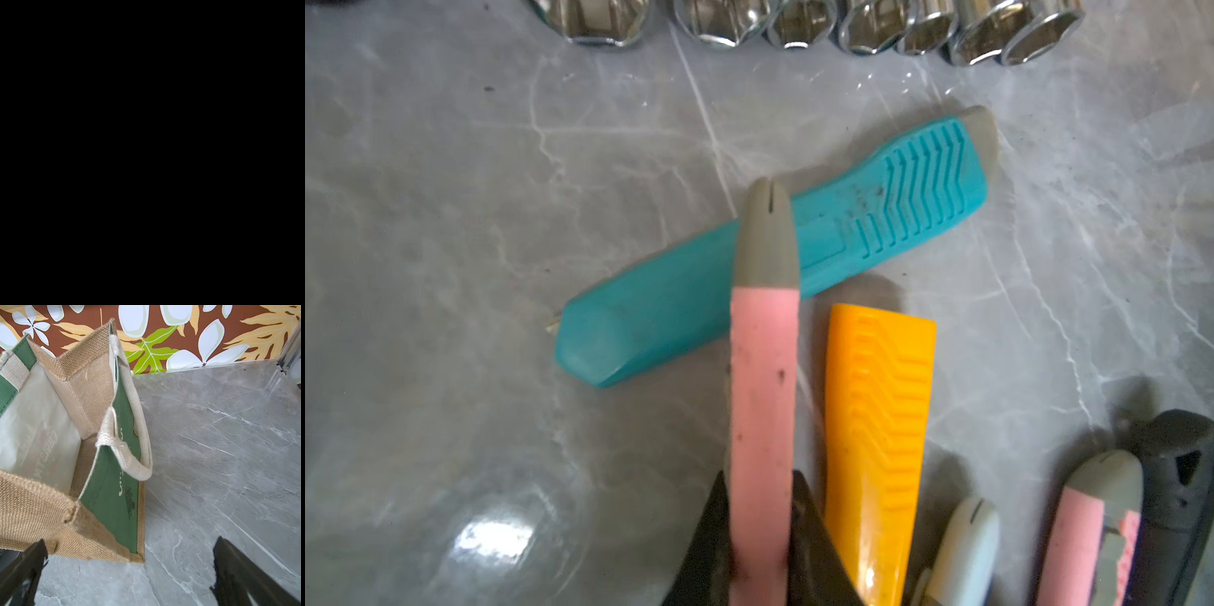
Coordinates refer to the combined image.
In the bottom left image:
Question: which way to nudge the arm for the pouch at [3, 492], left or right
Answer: Left, as far as I can tell.

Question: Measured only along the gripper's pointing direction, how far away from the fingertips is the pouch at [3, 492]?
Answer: Around 40 mm forward.

